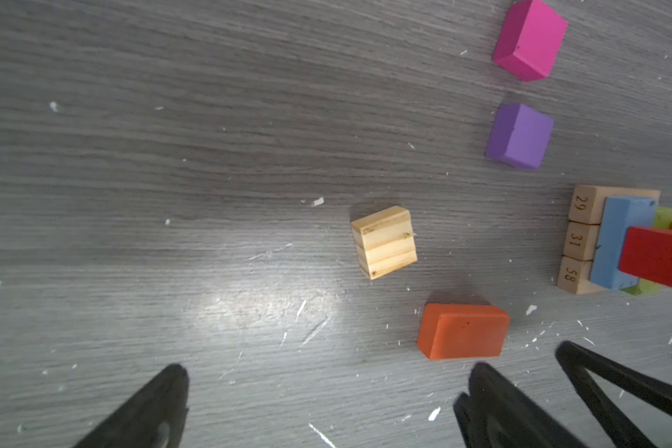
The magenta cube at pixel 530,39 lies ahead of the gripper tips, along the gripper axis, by 12.0 cm.
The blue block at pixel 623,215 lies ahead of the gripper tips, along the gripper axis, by 11.1 cm.
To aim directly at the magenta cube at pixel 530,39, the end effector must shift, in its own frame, up.
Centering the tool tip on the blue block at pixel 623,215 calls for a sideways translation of 20.3 cm to the right.
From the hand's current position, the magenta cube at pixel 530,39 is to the right.
